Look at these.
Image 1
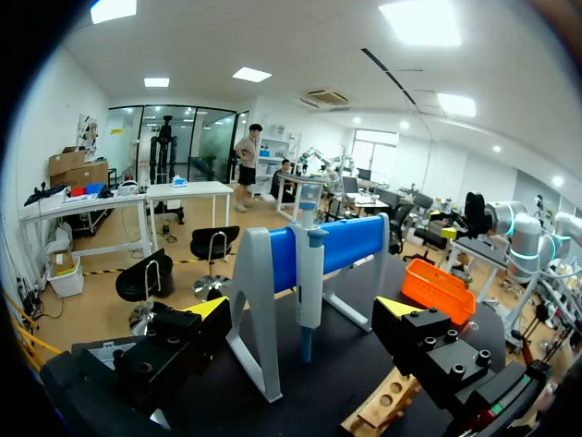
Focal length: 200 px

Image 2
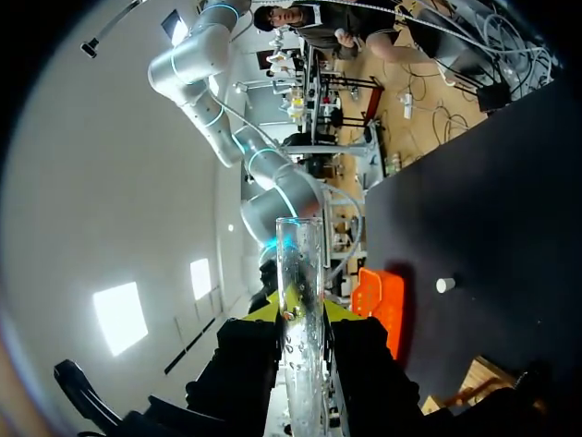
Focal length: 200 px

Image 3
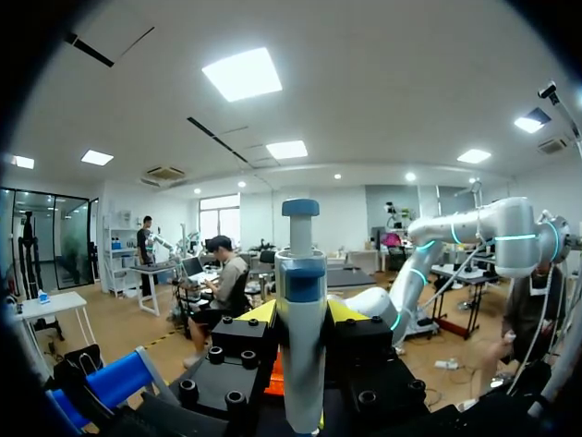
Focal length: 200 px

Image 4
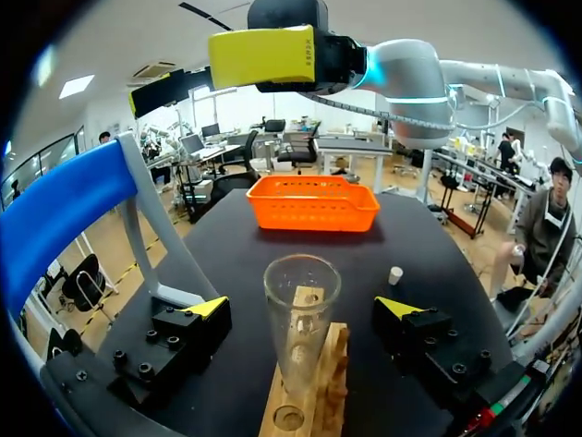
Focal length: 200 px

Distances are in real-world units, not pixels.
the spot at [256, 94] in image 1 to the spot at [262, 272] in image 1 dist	5.1 m
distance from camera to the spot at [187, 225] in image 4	2.1 m
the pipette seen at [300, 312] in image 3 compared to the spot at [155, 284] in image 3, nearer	The pipette seen at [300, 312] in image 3
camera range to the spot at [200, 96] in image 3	1.6 m
